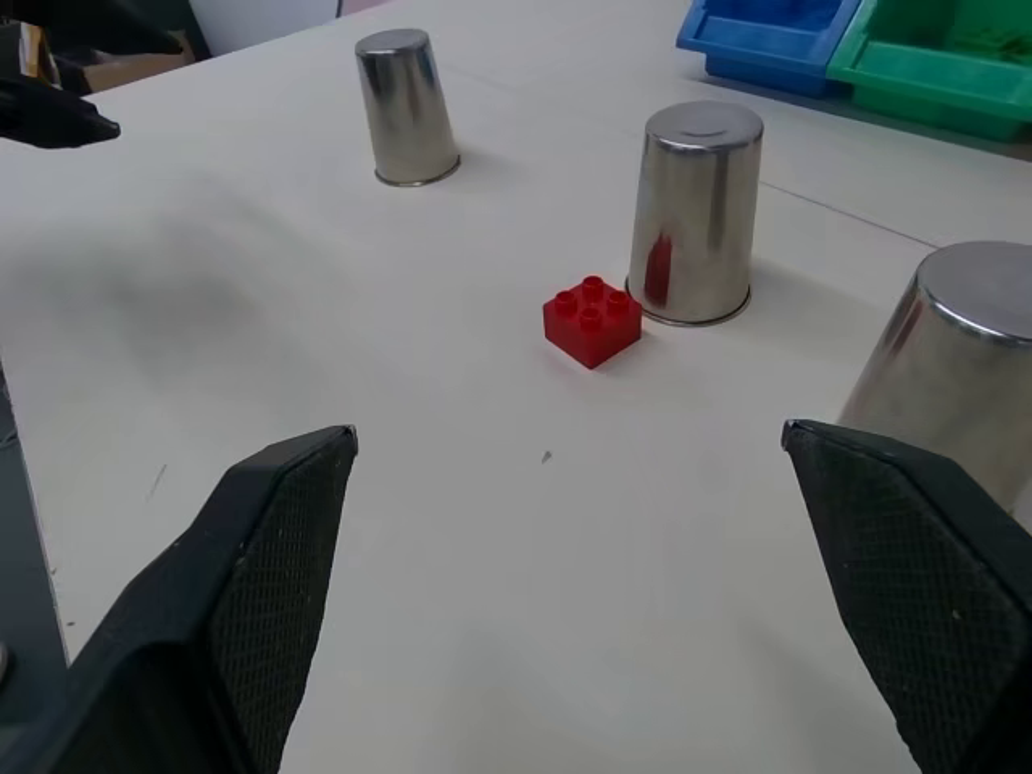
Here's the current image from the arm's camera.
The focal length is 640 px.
Locate the block and estimate the distance from the camera (cm). It may not be in the frame, in which case answer 'N/A'.
Answer:
[592, 320], 26.7 cm
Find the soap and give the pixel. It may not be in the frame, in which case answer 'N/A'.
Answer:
N/A
